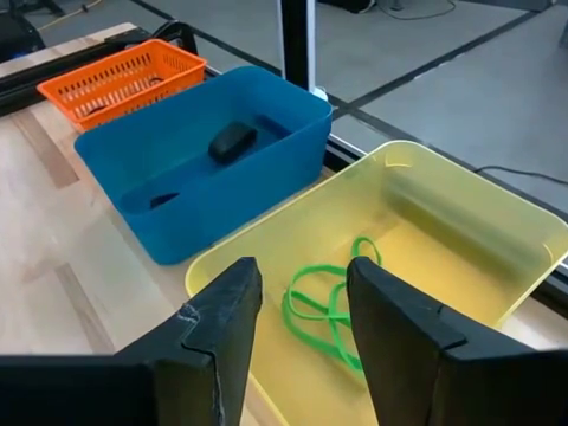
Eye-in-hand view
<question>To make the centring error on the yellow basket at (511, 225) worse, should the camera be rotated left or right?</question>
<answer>left</answer>
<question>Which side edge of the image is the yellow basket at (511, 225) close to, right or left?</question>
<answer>right</answer>
